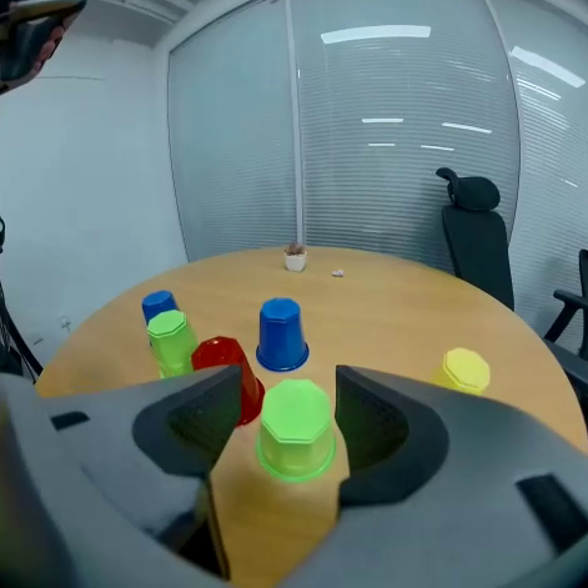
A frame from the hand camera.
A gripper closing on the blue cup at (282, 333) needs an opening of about 5.3 cm.
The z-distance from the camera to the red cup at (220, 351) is 15.6 cm.
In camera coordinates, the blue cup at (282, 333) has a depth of 20.9 cm.
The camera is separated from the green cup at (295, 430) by 9.2 cm.
